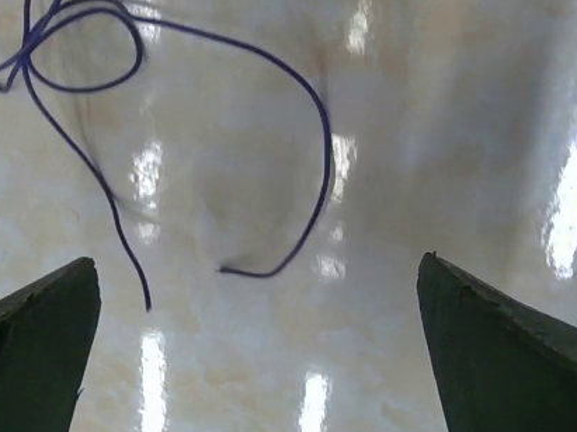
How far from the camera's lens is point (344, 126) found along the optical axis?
0.554ft

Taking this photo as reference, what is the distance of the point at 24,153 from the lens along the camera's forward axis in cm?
20.6

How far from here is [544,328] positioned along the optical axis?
98 mm

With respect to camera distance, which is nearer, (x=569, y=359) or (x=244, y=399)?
(x=569, y=359)

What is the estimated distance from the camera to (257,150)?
0.589 ft

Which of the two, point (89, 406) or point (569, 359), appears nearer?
point (569, 359)

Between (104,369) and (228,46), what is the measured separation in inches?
5.74

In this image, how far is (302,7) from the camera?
0.525ft

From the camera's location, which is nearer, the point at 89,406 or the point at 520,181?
the point at 520,181

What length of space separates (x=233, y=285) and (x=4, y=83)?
0.11m

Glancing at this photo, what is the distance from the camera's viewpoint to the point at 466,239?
17.1 centimetres

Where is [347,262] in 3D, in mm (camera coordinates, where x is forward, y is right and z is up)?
(185, 19, -15)

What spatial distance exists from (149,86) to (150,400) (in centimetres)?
13.1

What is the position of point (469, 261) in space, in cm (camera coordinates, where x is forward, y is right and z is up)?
(17.3, 5.6, -1.4)

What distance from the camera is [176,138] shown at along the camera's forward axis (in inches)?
7.31

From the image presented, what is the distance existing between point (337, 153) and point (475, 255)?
0.05 meters

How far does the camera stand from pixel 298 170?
17.8 cm
